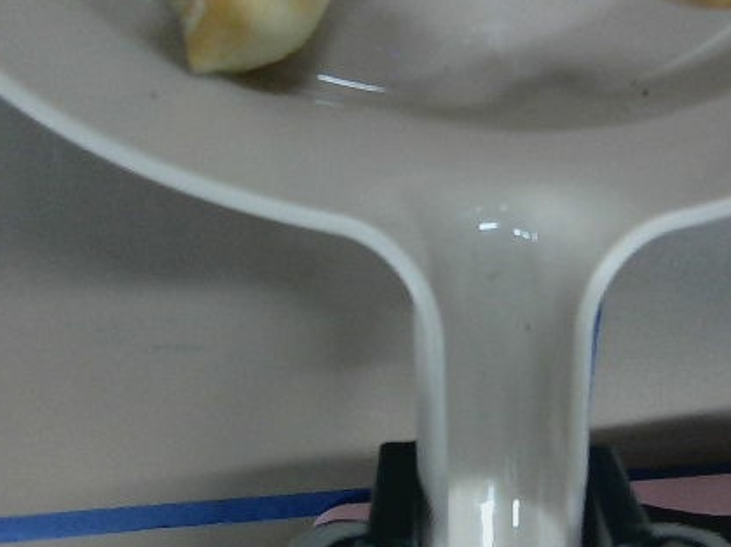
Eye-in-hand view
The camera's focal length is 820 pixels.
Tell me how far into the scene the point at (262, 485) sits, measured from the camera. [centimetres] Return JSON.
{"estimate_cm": 25.5}
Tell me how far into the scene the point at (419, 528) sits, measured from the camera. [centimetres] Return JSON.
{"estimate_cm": 13.2}
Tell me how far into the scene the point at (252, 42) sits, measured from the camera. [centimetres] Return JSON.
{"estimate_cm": 15.4}
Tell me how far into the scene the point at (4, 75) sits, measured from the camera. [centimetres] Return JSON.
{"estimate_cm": 12.9}
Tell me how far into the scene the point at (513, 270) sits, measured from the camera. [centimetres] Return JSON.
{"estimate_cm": 14.7}
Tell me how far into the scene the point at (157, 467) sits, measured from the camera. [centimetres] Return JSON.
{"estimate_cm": 25.0}
